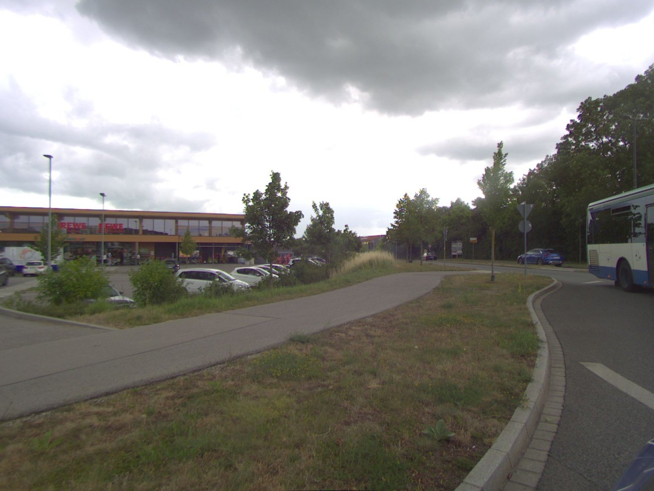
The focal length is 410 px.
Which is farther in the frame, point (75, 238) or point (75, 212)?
point (75, 212)

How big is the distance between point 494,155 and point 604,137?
28307 mm

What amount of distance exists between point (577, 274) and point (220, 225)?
59.7 meters

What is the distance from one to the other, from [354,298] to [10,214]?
68101mm

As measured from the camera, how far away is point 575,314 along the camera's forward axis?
8.27m

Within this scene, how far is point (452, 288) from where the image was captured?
1269cm

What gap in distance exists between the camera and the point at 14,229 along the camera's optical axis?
60.4 metres

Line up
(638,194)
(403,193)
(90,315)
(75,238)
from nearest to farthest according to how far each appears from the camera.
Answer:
(90,315) < (638,194) < (403,193) < (75,238)

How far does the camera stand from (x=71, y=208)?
60.9 m

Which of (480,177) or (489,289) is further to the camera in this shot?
(480,177)

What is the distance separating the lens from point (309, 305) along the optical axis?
9.55 meters

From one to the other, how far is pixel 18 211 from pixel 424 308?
7014 centimetres

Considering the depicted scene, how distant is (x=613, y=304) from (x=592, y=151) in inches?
1336

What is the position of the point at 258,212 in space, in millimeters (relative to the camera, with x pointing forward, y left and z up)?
(18615, 3134, 1442)

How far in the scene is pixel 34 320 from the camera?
8.81 m

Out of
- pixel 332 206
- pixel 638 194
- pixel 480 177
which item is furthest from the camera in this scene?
pixel 332 206

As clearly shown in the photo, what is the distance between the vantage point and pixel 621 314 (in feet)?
26.7

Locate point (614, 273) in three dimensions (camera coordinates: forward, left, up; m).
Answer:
(13.21, -9.50, -0.88)

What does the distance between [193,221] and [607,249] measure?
64560mm

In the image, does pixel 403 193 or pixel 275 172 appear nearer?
pixel 275 172

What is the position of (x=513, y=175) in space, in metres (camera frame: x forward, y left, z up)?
(16.08, -7.48, 2.71)

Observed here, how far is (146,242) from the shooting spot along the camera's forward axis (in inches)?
2470

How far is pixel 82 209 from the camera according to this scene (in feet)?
201
